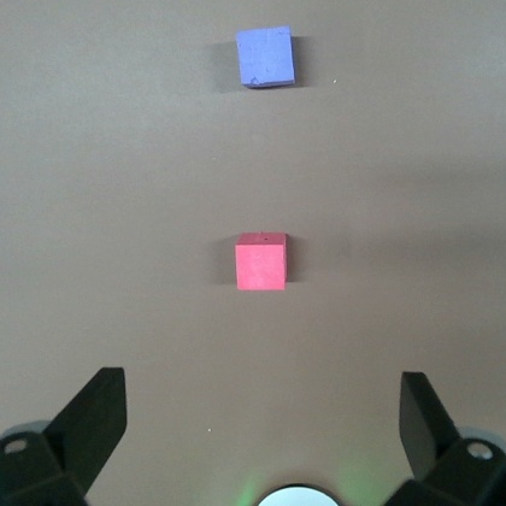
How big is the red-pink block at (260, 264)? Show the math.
Physical size ≈ 7.3 cm
Endpoints: (260, 233), (260, 289)
Apparent size = 289 − 233 = 56 px
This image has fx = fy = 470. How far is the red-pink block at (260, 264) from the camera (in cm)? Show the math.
Distance = focal length × physical size ÷ apparent size = 470 × 7.3 ÷ 56 = 61.3 cm
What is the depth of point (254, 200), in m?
0.618
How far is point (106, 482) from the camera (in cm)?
71.8
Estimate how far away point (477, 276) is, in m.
0.633
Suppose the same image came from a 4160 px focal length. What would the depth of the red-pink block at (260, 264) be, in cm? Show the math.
Distance = focal length × physical size ÷ apparent size = 4160 × 7.3 ÷ 56 = 542.3 cm
